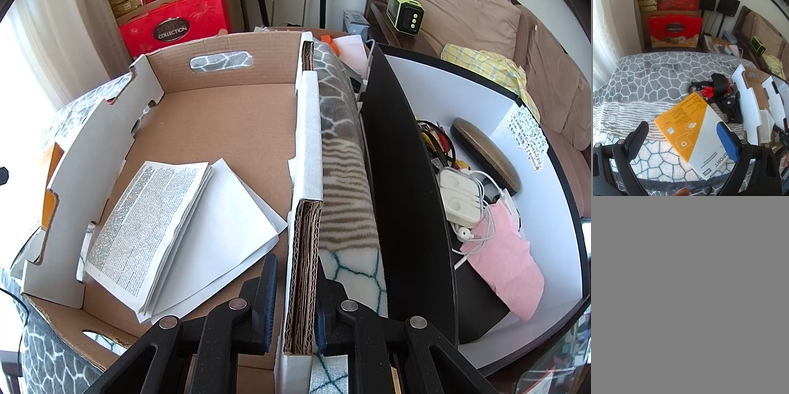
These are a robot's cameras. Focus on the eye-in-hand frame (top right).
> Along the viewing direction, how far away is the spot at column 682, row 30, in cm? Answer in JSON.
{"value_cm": 46.9}
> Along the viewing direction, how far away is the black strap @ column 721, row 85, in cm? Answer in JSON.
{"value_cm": 21.4}
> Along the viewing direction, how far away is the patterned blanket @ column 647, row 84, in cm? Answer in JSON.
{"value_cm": 22.1}
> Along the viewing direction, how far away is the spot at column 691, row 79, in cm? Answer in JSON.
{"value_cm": 24.8}
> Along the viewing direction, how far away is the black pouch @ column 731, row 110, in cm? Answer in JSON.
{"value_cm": 20.8}
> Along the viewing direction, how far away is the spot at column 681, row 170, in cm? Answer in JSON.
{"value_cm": 14.7}
